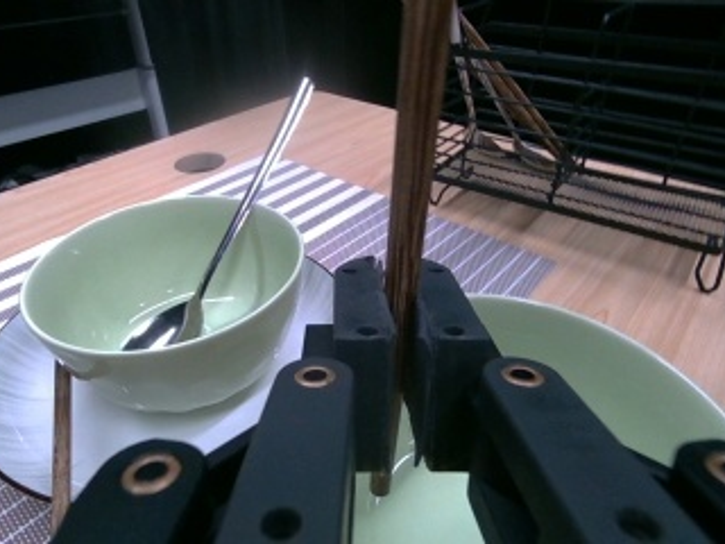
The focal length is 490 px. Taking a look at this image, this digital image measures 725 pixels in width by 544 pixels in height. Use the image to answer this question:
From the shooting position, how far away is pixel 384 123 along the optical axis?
0.570 metres

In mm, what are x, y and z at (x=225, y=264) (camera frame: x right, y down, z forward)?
(-75, -4, 266)

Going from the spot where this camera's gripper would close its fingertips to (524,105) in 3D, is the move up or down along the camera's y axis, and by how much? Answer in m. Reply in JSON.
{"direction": "up", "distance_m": 0.128}

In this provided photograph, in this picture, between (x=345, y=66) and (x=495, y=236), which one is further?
(x=345, y=66)

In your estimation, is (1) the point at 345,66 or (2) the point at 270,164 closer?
(2) the point at 270,164

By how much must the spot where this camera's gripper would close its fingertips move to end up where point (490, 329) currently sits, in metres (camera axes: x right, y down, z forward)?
(0.042, 0.014, 0.070)

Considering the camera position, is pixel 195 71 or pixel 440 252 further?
pixel 195 71

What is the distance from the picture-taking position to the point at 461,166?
44.1 cm

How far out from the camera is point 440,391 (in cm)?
7.8

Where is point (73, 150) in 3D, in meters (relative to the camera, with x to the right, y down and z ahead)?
(-1.191, -0.500, 1.967)

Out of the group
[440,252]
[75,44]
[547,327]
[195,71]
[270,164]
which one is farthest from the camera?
[195,71]

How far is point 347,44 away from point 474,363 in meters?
1.475

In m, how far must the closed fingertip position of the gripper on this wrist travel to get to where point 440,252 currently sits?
0.247

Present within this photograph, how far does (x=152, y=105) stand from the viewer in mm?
1812

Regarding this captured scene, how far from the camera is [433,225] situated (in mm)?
386

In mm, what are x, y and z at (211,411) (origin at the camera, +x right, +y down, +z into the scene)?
(-72, 66, 230)

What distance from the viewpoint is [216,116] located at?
2302 millimetres

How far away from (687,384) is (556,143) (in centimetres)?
27.4

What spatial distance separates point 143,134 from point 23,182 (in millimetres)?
525

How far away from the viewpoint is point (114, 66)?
5.971 ft

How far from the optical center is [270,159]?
26.4 cm

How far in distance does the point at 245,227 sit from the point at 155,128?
1837 millimetres

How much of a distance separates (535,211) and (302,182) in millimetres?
201

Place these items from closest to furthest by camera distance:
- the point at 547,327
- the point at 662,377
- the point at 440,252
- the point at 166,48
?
the point at 662,377
the point at 547,327
the point at 440,252
the point at 166,48

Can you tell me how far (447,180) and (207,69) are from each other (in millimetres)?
2111

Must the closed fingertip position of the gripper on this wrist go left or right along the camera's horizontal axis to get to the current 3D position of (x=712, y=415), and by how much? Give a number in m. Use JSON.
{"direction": "right", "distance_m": 0.096}

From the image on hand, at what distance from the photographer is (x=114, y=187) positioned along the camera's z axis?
1.428 ft
